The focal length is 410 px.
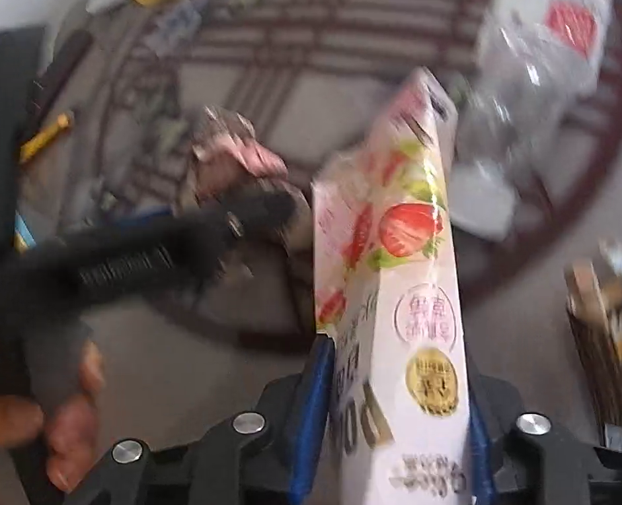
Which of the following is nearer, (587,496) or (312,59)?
(587,496)

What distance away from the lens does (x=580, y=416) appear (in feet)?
0.449

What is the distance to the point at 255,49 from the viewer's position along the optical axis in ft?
0.873

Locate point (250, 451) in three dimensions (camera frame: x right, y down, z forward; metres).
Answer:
(-0.013, 0.039, 0.074)

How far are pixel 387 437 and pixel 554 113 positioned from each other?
15.3 cm

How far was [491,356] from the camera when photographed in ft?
0.529

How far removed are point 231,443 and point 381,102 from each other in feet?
0.627

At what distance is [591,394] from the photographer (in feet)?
0.415

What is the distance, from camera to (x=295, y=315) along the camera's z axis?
0.679ft

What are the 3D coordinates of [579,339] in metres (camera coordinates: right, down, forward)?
(0.104, 0.036, 0.132)

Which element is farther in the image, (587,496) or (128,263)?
(128,263)

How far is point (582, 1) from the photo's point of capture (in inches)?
4.86

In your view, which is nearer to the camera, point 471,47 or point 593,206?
point 593,206

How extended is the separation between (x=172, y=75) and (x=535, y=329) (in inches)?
12.54

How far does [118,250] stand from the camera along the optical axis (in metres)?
0.113

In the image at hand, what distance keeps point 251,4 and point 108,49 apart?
0.211 m

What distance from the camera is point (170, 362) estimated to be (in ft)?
0.783
